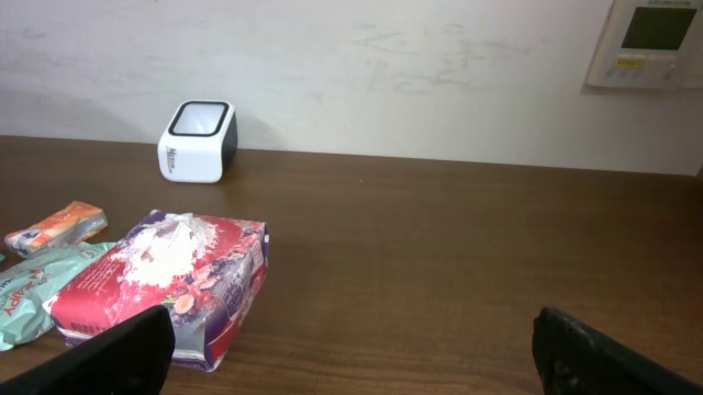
Taken left-right from the claw, the pale green toilet tissue pack at [35, 279] is located 25.8 cm to the left.
The forward offset of the pale green toilet tissue pack at [35, 279] from the gripper's fingertips along the gripper's pointing direction is 16.1 cm.
